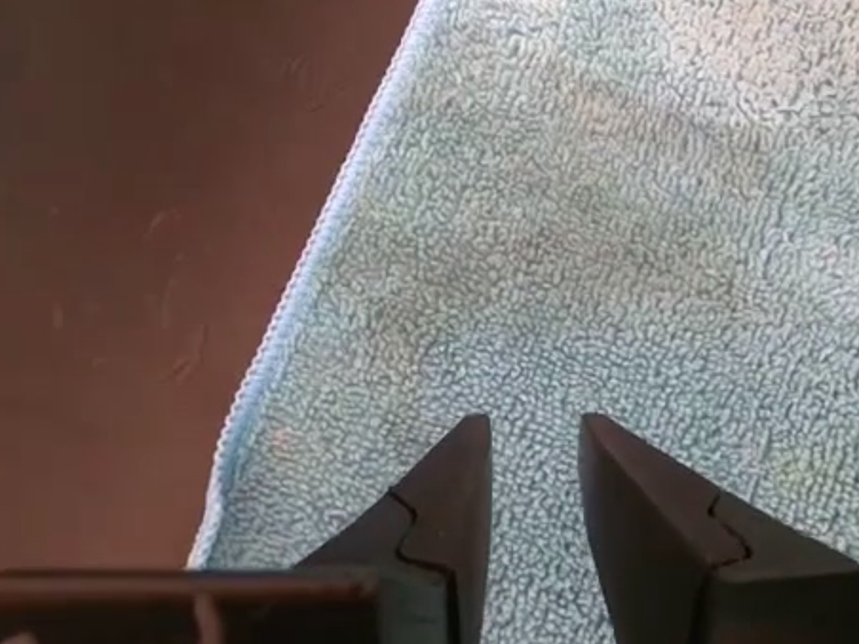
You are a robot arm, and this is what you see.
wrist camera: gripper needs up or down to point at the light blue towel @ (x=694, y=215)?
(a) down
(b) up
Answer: b
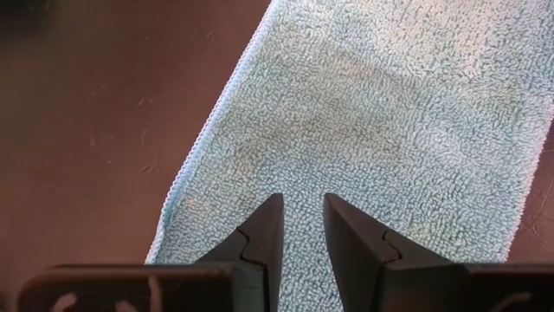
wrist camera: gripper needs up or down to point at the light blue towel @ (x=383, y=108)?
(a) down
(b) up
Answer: b
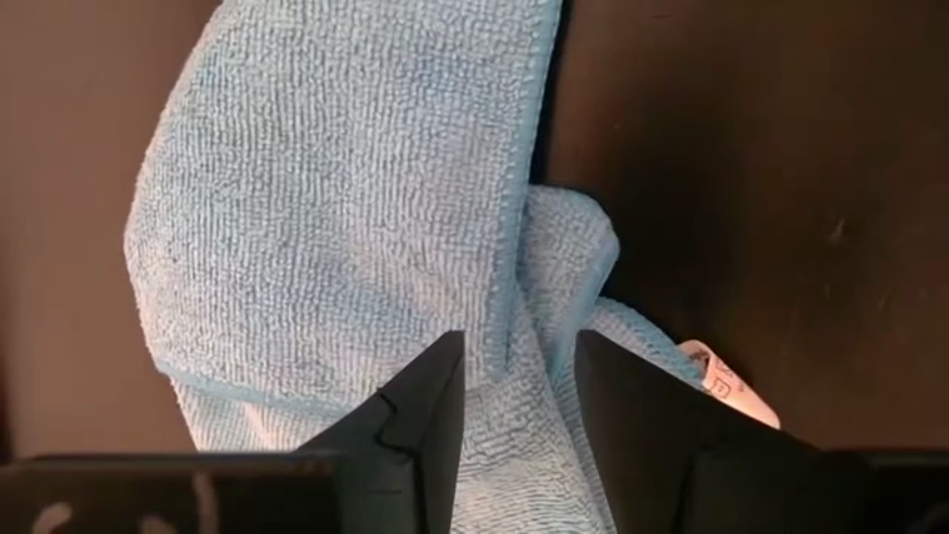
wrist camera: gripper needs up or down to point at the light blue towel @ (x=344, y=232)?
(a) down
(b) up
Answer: b
